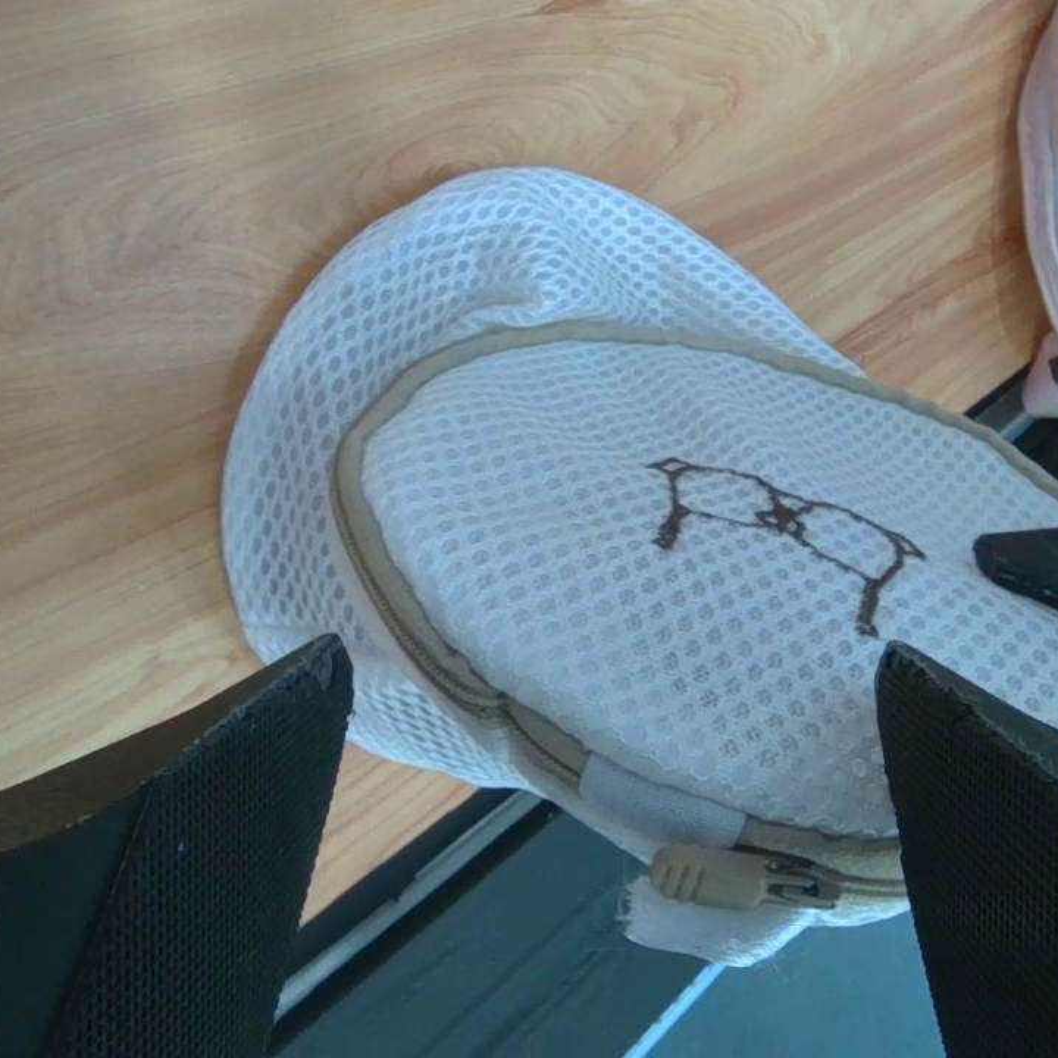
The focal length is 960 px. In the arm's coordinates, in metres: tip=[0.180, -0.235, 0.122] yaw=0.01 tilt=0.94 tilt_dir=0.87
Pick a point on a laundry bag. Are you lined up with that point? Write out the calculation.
Laundry bag: at (617, 523)
Spot straight below the gripper: (578, 646)
Gap right in the picture ~ 0.021 m
Gap up in the picture ~ 0.016 m
Picture right, in the arm's axes = (cos(yaw), sin(yaw)) = (cos(0.01), sin(0.01)) = (1.000, 0.010)
Picture up, in the arm's axes = (-sin(yaw), cos(yaw)) = (-0.010, 1.000)
Move = gap right * picture right + gap up * picture up = 0.021 * (1.000, 0.010) + 0.016 * (-0.010, 1.000) = (0.021, 0.016) m
New position = tip + move = (0.180, -0.235) + (0.021, 0.016) = (0.201, -0.219) m
Distance to move = sqrt(0.021**2 + 0.016**2) = 0.026 m
Lined up (within 0.02 m)? 0.026 >= 0.02, so no
